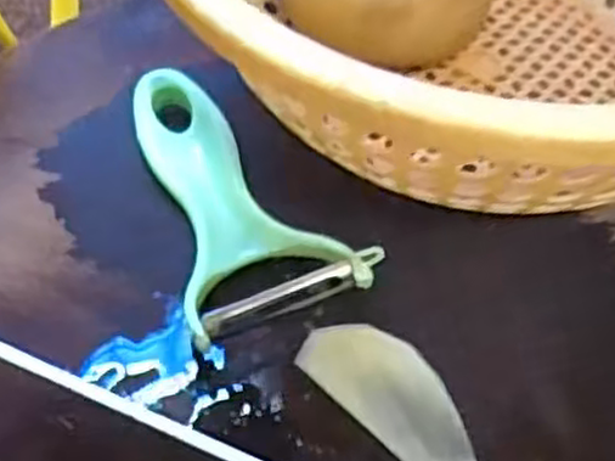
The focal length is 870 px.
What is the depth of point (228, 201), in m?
0.29
